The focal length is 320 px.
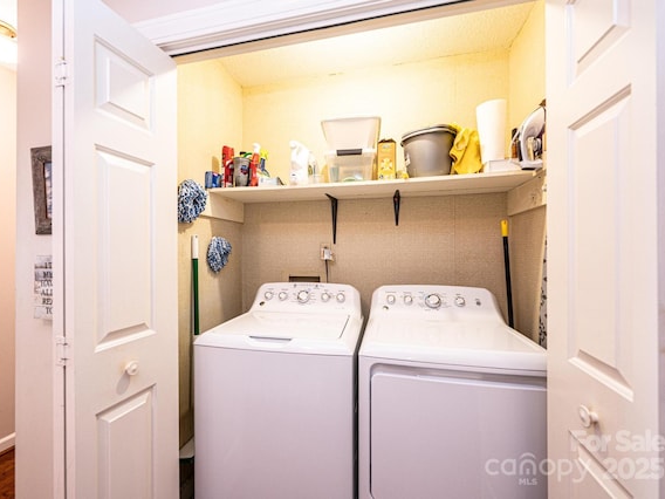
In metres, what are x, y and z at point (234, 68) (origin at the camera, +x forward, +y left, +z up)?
(2.08, 0.65, 1.19)

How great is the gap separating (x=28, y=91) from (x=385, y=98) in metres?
1.83

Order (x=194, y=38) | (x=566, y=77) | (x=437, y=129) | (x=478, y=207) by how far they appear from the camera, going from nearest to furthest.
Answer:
(x=566, y=77) < (x=194, y=38) < (x=437, y=129) < (x=478, y=207)

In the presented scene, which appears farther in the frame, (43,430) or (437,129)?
(437,129)

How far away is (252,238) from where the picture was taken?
2.29m

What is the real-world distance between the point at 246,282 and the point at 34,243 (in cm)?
125

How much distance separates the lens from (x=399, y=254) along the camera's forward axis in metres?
2.09

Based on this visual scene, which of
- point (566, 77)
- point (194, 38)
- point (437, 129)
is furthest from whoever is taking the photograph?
point (437, 129)

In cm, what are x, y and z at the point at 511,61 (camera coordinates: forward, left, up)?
(193, -104, 110)

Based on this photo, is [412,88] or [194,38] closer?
[194,38]

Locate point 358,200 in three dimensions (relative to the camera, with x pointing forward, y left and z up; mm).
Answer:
(2142, -168, 322)

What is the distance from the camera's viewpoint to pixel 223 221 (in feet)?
6.68

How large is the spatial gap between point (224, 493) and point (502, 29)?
8.76 feet

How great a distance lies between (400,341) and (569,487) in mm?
614

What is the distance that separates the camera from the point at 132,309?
105cm

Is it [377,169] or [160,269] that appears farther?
[377,169]

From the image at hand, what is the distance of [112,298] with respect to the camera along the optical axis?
97 centimetres

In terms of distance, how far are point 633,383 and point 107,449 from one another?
1.38m

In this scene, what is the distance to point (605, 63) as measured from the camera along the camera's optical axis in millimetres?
748

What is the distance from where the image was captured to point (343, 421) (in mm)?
1269

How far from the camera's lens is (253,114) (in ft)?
7.58

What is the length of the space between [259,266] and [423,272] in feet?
3.67

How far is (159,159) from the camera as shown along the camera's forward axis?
1.19 m
